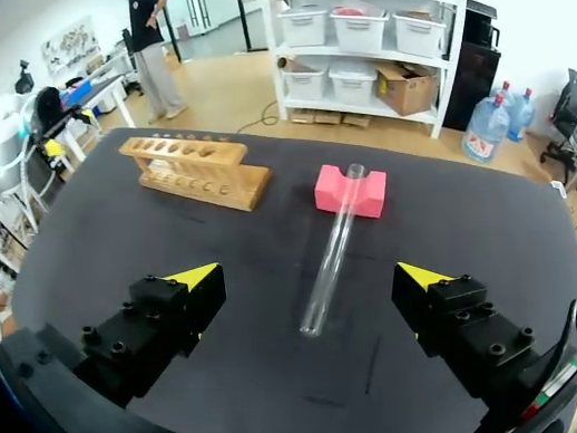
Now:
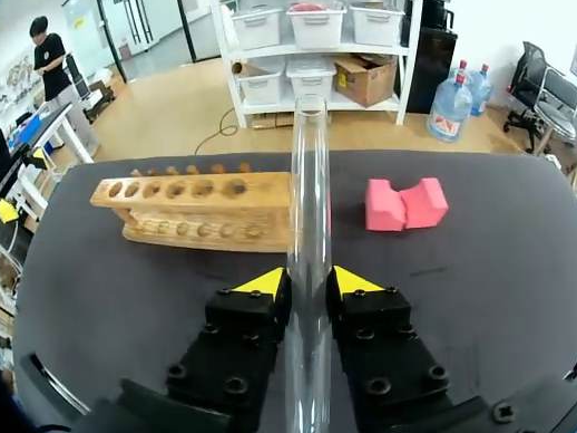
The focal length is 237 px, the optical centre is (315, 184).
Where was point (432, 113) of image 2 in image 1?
[468, 131]
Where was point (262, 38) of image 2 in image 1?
[307, 37]
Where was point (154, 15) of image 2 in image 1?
[212, 1]
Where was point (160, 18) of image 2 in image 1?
[219, 5]
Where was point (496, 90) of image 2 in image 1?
[538, 118]
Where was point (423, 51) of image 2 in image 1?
[468, 67]
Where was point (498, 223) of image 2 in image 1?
[458, 233]
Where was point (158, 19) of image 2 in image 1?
[216, 6]
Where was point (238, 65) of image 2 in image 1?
[283, 60]
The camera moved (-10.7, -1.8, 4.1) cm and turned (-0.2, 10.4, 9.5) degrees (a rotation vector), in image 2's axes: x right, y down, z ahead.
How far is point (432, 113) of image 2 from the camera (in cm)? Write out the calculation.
Match in image 1: (468, 131)
Lens distortion: too large to triangulate
Estimated depth ≈ 147.4 cm
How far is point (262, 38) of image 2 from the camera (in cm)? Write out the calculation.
Match in image 1: (307, 37)
Lens distortion: too large to triangulate
Estimated depth ≈ 114.1 cm
